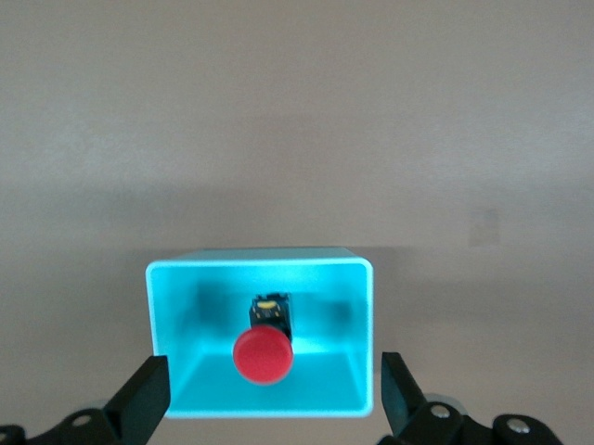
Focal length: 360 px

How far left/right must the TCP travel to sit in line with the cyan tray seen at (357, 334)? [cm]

5.3 to the right

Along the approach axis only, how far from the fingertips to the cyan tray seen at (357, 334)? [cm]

9.8

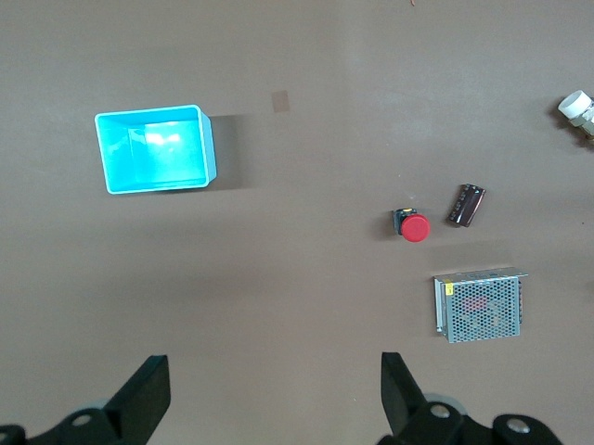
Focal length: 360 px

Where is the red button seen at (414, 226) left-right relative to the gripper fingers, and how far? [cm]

16.5 to the right

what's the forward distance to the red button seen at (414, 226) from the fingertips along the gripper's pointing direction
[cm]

32.8

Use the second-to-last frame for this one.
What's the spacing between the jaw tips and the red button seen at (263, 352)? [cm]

6.4

